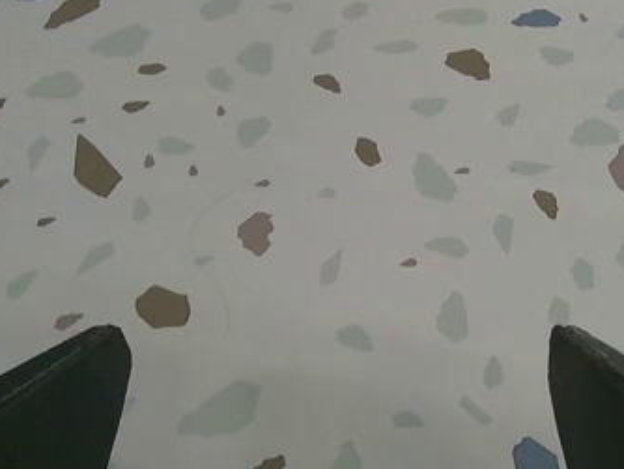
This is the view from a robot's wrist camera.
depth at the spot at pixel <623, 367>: 4.5 in.
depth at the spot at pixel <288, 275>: 9.3 in.
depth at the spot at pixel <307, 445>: 8.1 in.
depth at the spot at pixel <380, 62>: 11.2 in.
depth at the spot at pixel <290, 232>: 9.7 in.
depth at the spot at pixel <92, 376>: 5.3 in.
